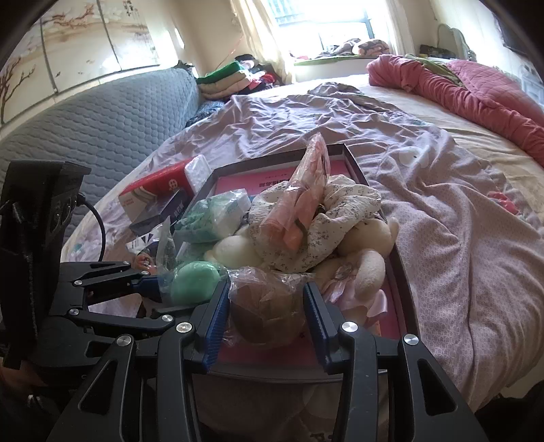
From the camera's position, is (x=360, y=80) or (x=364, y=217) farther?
(x=360, y=80)

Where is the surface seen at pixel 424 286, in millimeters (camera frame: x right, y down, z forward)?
(130, 44, 135)

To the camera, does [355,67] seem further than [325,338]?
Yes

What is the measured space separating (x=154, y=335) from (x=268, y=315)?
6.1cm

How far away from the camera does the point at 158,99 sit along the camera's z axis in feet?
3.45

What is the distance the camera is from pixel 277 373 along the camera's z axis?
0.400ft

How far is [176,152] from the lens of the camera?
68.7 centimetres

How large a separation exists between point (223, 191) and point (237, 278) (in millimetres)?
241

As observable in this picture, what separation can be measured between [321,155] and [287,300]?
4.32 inches

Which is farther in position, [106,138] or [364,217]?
[106,138]

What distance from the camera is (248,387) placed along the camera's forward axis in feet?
0.43

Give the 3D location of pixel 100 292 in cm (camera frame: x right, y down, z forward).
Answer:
(-12.9, 4.6, 11.9)

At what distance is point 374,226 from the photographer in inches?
5.23

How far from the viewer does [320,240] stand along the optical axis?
135 mm

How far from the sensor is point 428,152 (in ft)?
0.77

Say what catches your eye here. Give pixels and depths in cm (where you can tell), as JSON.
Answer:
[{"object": "floral cloth", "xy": [306, 234], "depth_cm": 13.8}, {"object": "rumpled lilac sheet", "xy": [458, 238]}, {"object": "cream plush toy", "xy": [360, 238], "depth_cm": 13.2}, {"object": "pink floor", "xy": [395, 325], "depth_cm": 12.2}]

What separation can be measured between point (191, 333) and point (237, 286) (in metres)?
0.04

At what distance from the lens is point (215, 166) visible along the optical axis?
458 mm
